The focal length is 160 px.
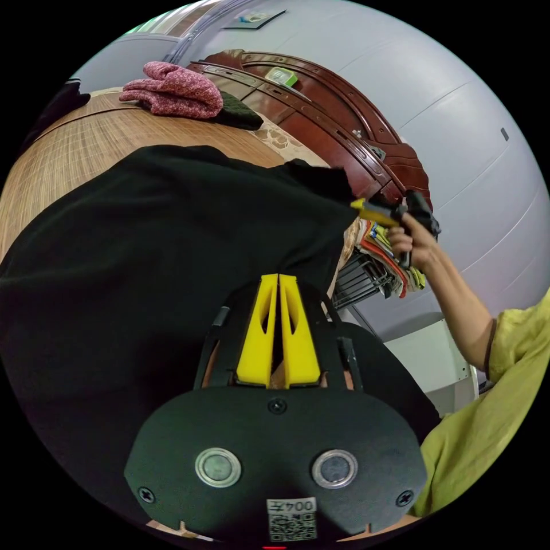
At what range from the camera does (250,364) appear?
0.065 m

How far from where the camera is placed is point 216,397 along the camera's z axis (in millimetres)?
46

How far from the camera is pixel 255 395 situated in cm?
4.9

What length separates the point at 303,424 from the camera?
0.040 meters

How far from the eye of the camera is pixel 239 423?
4.0 centimetres

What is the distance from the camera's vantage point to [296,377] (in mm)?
61

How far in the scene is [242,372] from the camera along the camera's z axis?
0.061 meters

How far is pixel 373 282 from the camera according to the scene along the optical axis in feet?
3.613
